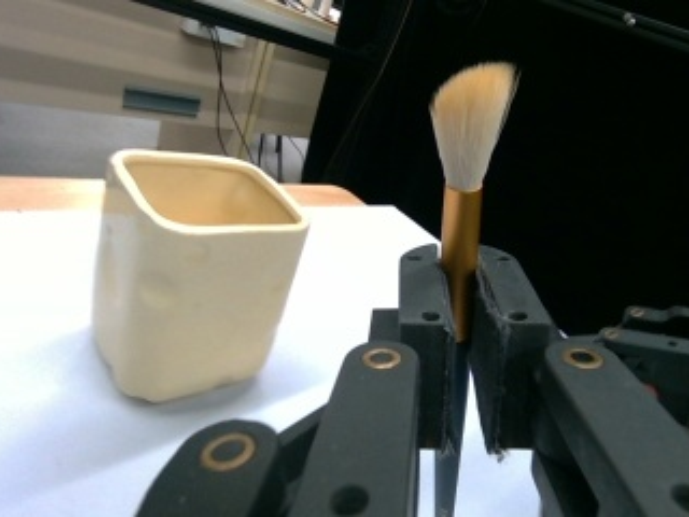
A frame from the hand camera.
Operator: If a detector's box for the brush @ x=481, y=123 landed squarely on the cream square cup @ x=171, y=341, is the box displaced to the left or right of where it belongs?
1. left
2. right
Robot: 1
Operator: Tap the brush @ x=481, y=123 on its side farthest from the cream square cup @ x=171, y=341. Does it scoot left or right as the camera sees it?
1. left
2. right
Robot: 1
